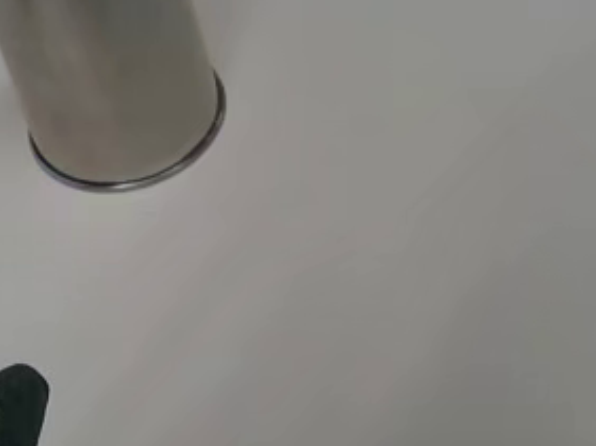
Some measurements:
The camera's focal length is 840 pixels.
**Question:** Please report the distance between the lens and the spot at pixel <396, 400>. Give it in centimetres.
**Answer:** 18.8 cm

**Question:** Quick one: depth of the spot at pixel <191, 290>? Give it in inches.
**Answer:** 8.5 in

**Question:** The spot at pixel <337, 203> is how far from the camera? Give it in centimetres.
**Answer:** 22.7 cm

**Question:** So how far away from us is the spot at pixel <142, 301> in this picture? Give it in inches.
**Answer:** 8.5 in

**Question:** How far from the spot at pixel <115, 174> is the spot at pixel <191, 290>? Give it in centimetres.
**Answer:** 4.6 cm

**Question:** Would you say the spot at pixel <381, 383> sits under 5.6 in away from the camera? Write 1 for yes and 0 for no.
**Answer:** 0

